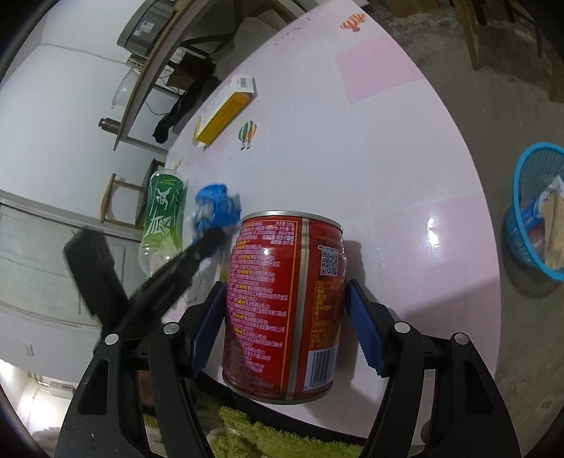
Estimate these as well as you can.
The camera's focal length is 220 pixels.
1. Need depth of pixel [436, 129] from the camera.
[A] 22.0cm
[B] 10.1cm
B
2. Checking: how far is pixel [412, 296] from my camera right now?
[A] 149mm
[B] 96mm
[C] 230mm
B
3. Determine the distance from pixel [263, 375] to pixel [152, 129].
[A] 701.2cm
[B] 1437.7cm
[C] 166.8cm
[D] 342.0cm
C
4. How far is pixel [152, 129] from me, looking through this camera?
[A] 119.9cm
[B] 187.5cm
A
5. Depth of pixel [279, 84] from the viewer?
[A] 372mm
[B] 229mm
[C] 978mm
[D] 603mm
B
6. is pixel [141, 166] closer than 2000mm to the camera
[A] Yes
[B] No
A
